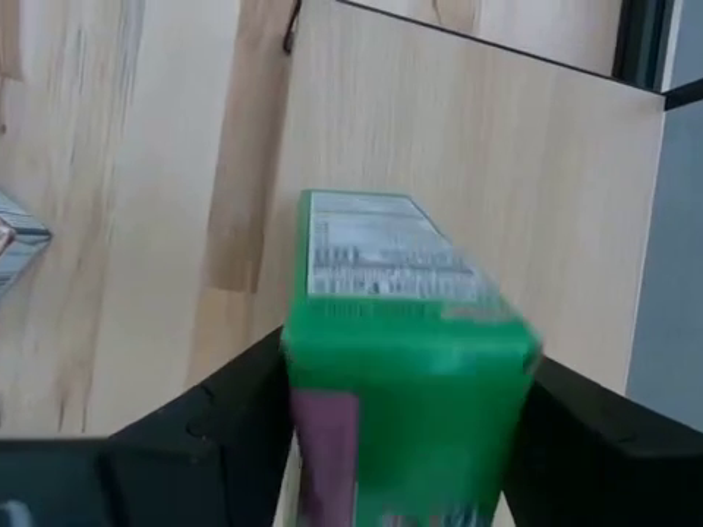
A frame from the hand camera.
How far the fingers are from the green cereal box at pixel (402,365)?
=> ~3.9 cm
